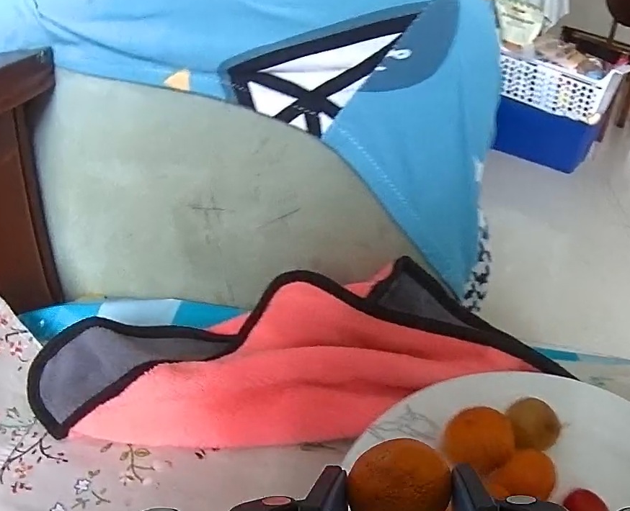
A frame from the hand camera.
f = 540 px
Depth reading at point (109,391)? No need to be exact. 24 centimeters
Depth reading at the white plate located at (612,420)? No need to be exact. 25 centimeters
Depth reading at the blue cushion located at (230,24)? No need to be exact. 29 centimeters
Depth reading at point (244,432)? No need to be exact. 26 centimeters
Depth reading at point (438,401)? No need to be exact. 26 centimeters
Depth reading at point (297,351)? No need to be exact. 27 centimeters
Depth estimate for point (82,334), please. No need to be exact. 28 centimeters
